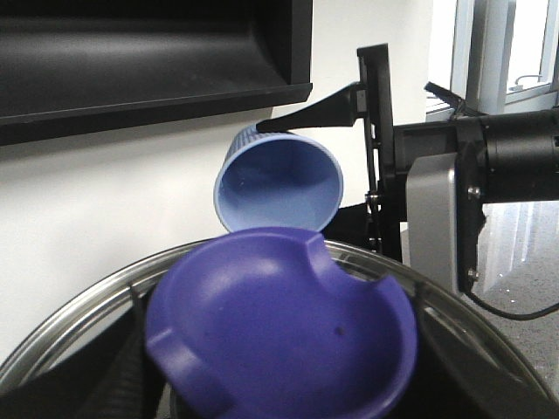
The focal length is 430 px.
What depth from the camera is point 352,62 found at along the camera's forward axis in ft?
2.218

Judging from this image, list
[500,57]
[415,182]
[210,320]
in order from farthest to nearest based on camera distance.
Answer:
[500,57] → [415,182] → [210,320]

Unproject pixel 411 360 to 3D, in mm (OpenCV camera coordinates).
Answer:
(27, 35, 90)

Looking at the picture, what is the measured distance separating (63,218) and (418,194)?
380 millimetres

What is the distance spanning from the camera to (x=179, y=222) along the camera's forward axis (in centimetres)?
54.2

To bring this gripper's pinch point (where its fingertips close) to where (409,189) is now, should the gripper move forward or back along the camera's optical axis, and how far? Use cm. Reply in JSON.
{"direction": "forward", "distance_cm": 9.8}

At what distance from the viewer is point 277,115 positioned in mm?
608

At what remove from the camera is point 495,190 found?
261mm

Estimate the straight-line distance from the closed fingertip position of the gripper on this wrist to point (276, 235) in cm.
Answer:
2.2

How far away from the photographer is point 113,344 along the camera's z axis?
0.287 feet

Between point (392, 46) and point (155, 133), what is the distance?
44.3 centimetres

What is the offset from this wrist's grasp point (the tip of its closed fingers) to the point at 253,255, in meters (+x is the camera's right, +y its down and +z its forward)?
(-0.007, -0.015, 0.004)

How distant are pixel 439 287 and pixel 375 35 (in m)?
0.601

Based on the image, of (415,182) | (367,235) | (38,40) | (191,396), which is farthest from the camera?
(38,40)

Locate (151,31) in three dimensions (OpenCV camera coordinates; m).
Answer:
(-0.133, -0.166, 0.448)

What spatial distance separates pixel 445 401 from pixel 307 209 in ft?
0.772

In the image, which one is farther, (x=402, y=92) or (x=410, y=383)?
(x=402, y=92)

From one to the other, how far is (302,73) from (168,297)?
46.1cm

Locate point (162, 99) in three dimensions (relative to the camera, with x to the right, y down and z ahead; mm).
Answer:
(-116, -90, 423)

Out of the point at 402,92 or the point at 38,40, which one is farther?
the point at 402,92

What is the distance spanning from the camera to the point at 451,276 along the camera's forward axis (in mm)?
215

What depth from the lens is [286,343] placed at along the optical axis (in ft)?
0.342

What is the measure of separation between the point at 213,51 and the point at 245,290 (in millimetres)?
423

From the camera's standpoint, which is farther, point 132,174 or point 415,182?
point 132,174

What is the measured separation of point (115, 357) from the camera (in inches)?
3.40

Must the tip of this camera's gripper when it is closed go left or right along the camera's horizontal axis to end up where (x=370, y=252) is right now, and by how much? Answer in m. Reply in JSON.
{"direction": "right", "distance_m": 0.042}

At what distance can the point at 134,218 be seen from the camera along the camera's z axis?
50.2 centimetres
